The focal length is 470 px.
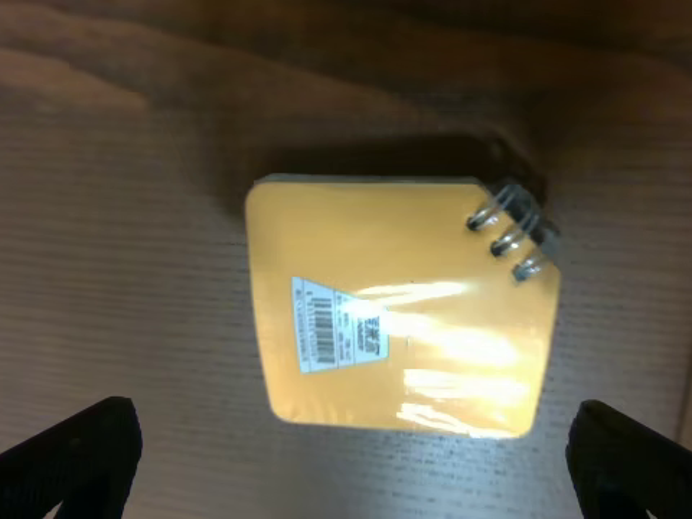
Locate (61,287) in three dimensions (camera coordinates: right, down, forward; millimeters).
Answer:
(-95, 9, 155)

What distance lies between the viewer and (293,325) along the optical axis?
0.129 meters

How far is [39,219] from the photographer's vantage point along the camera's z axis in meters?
0.146

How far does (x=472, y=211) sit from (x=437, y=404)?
58mm

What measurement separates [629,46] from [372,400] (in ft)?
0.370

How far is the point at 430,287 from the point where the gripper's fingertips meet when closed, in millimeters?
44

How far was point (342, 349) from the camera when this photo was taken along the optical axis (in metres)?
0.131

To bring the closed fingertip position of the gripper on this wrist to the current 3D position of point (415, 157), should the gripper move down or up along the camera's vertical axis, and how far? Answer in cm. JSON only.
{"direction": "up", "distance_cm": 6.1}

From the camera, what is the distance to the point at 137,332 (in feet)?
0.520

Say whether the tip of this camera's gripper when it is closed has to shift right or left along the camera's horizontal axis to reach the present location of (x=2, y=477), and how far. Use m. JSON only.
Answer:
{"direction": "left", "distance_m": 0.047}

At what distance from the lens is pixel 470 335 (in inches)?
4.96

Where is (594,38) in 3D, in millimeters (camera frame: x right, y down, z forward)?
(59, -52, 109)

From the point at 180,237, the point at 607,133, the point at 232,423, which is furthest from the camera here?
the point at 232,423

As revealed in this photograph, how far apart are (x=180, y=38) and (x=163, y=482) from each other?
0.162 meters

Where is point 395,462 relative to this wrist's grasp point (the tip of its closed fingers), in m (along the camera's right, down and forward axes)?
(0.018, 0.039, 0.072)

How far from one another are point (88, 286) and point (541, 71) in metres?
0.149

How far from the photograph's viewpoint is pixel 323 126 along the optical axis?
0.410 feet

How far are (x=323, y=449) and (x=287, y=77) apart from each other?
0.410ft

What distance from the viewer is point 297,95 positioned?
12.3cm

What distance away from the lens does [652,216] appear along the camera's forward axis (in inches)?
4.86

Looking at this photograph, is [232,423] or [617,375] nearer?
[617,375]

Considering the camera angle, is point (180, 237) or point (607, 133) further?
point (180, 237)

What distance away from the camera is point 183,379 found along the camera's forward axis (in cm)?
16.4

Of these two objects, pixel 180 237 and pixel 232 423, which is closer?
pixel 180 237

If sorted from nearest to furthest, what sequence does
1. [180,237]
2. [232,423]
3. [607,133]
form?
[607,133] → [180,237] → [232,423]

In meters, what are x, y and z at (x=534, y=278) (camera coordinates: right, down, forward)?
(0.048, 0.005, 0.119)

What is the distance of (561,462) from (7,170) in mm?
201
